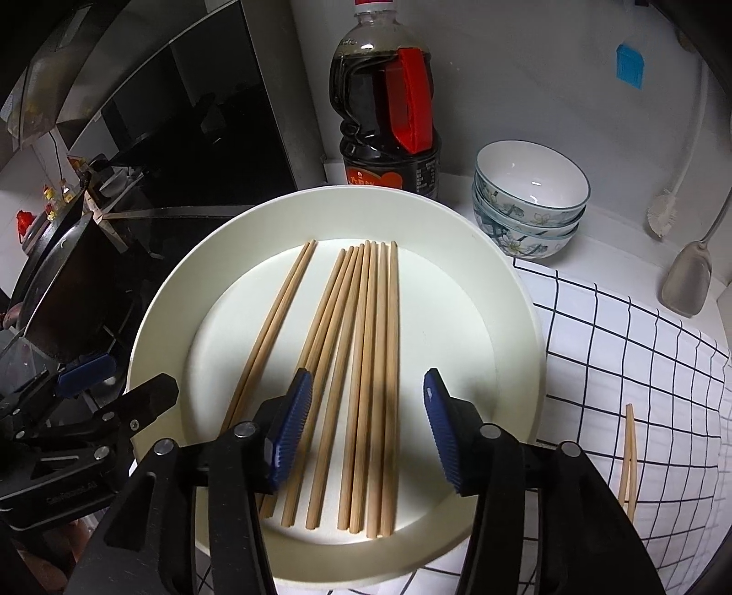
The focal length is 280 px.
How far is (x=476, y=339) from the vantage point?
200 millimetres

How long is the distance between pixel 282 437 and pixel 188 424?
0.575 ft

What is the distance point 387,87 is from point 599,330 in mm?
286

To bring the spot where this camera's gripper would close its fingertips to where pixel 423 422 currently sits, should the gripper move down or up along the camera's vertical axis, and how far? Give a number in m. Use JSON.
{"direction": "down", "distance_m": 0.036}

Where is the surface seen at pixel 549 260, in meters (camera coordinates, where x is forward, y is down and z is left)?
(0.258, -0.056, -0.199)

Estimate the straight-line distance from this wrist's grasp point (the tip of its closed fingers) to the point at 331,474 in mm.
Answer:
79

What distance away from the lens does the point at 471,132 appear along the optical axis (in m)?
0.258

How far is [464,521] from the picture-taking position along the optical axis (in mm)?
100

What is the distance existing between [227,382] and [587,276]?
0.379m

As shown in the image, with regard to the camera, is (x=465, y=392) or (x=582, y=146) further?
(x=582, y=146)

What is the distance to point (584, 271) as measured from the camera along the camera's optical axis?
9.89 inches

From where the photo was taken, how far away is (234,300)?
25.0cm

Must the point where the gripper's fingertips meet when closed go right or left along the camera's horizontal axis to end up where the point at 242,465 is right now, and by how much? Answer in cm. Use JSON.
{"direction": "left", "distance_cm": 3.4}

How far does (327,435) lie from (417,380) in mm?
72

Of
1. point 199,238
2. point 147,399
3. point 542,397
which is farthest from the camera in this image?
point 199,238

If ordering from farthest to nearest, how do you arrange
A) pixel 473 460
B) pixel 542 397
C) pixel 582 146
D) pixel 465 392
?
1. pixel 582 146
2. pixel 465 392
3. pixel 542 397
4. pixel 473 460

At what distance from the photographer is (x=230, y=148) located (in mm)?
283

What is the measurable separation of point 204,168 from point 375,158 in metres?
0.275

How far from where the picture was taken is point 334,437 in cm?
17.4

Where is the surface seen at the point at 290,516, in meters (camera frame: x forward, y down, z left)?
(0.144, 0.133, 0.050)

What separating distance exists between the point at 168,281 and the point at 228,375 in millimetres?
99

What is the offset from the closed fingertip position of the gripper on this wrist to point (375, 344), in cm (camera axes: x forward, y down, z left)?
(7.6, -1.3, -0.4)

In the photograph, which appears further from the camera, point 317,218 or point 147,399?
point 317,218

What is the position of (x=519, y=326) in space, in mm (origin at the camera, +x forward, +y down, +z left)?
(154, 9, -93)

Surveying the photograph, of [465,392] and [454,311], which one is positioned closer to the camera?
[465,392]

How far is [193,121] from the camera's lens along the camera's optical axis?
24.8 centimetres

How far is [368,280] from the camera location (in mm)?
238
